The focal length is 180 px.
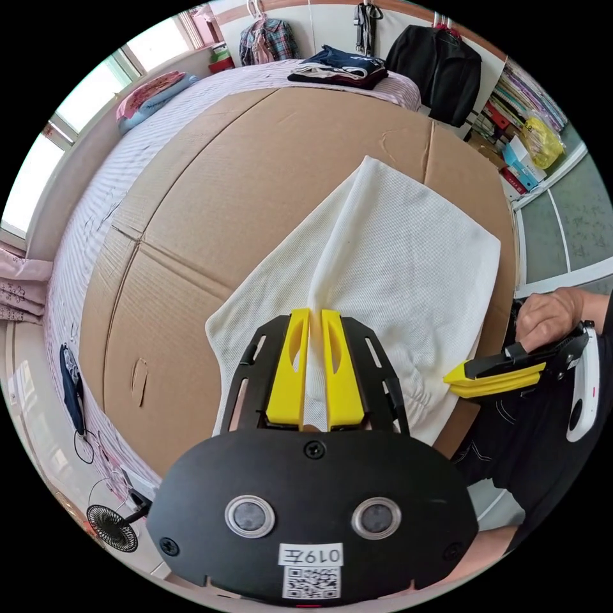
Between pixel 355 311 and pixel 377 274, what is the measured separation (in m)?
0.076

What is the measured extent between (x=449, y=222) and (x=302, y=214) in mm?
310

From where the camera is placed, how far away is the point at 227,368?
29.2cm

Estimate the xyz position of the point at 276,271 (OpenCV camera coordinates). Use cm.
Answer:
(-5.7, -6.8, 30.1)

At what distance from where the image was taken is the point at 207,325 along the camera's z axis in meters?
0.296

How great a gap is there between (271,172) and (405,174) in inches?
12.89

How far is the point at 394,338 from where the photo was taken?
274 millimetres

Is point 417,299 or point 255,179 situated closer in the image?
point 417,299

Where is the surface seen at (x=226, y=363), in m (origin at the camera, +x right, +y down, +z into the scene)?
(-0.148, 0.093, 0.293)

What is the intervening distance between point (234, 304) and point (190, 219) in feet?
0.904

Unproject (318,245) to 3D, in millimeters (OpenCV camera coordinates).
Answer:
(17, -115, 303)

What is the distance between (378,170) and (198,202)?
43.5 cm

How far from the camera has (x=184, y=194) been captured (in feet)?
1.205

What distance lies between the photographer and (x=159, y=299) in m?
0.339

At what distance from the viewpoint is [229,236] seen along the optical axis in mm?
338

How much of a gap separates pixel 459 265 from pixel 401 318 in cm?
17.7

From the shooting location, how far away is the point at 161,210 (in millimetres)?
370

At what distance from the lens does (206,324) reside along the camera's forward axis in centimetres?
29.7

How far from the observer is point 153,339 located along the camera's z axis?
1.091 ft
